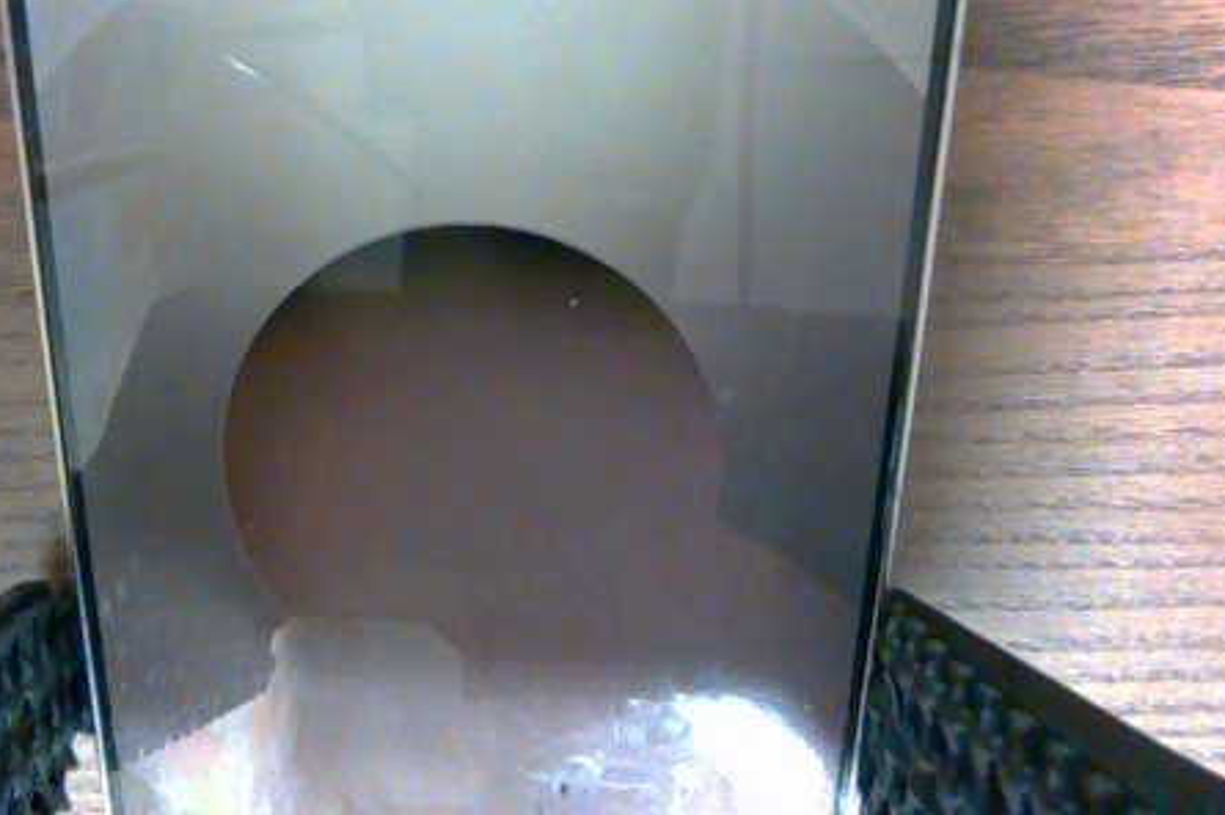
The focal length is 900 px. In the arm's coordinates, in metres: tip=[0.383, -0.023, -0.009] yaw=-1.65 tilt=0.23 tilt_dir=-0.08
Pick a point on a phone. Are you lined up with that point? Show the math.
Phone: pixel (483, 122)
Spot straight below the gripper: (471, 638)
Offset right in the picture ≈ 0.001 m
Offset up in the picture ≈ 0.054 m
Picture right, in the arm's axes = (cos(yaw), sin(yaw)) = (cos(-1.65), sin(-1.65)) = (-0.079, -0.997)
Picture up, in the arm's axes = (-sin(yaw), cos(yaw)) = (0.997, -0.079)
Move = offset right × picture right + offset up × picture up = 0.001 × (-0.079, -0.997) + 0.054 × (0.997, -0.079) = (0.054, -0.005) m
Goal = tip + move = (0.383, -0.023) + (0.054, -0.005) = (0.437, -0.028) m
Distance to move = √(0.054² + (-0.005)²) = 0.054 m
Lined up (within 0.02 m)? 0.054 ≥ 0.02, so no
